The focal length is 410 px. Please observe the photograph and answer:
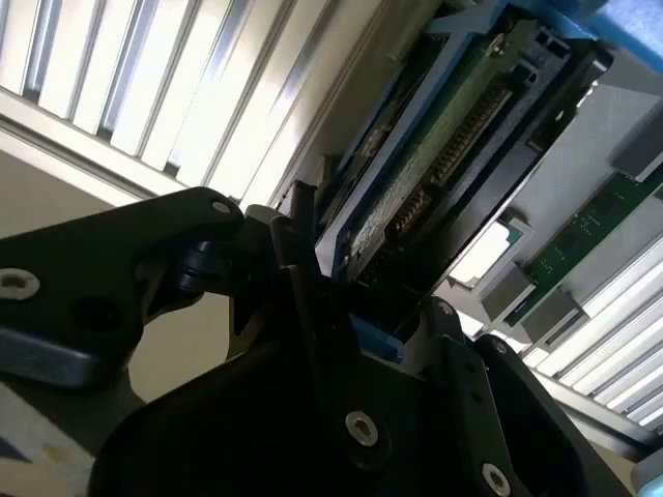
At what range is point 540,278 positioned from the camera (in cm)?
24.6

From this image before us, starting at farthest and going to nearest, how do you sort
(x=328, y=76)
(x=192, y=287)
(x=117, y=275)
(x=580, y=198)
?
(x=580, y=198), (x=328, y=76), (x=192, y=287), (x=117, y=275)

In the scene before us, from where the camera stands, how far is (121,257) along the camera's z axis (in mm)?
78

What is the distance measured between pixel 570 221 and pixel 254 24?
0.208m

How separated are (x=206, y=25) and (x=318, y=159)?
0.088 m

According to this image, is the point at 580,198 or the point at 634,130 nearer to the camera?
the point at 634,130

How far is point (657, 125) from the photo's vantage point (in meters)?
0.207

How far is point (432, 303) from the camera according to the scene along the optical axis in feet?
0.395

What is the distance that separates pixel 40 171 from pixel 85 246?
0.746 ft

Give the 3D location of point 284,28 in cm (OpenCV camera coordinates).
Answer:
(-2.3, -11.0, 20.5)

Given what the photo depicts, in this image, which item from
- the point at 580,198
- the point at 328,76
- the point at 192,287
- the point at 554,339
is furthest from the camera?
the point at 554,339

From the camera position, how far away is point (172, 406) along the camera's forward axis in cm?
6.3

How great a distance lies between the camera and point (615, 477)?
0.273 ft

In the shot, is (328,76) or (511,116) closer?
(511,116)

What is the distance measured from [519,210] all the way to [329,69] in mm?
136

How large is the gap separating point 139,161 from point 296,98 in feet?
0.341

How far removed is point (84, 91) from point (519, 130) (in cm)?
23.7

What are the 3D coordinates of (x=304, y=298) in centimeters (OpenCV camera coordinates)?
(-0.6, 1.1, 8.9)

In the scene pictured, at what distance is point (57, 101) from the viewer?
23.0cm

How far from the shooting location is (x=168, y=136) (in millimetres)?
237

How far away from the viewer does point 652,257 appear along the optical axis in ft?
0.855

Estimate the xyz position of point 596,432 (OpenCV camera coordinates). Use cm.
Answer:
(23.1, 16.1, 35.1)

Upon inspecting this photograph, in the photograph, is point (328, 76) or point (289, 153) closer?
point (328, 76)
